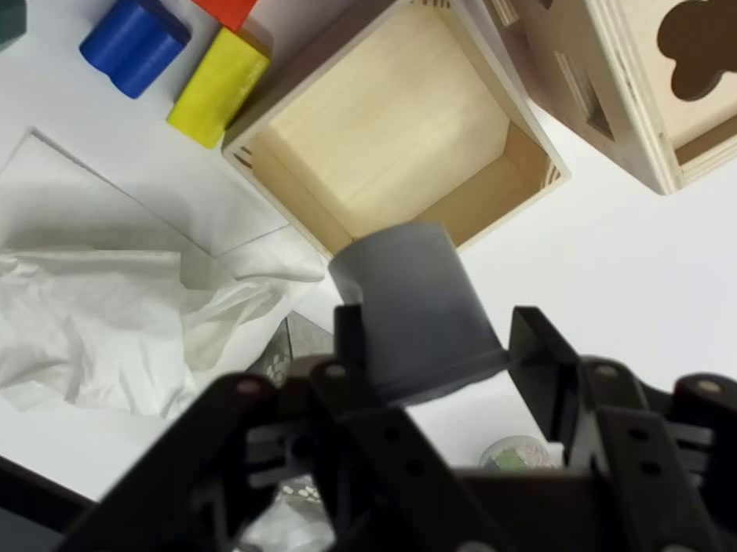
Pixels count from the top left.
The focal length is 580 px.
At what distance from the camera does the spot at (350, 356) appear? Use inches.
5.5

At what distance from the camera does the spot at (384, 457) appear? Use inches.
3.6

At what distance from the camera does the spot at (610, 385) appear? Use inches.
4.8

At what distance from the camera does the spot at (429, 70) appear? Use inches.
13.0

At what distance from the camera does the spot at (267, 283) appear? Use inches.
14.8

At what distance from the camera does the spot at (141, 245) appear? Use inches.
14.0

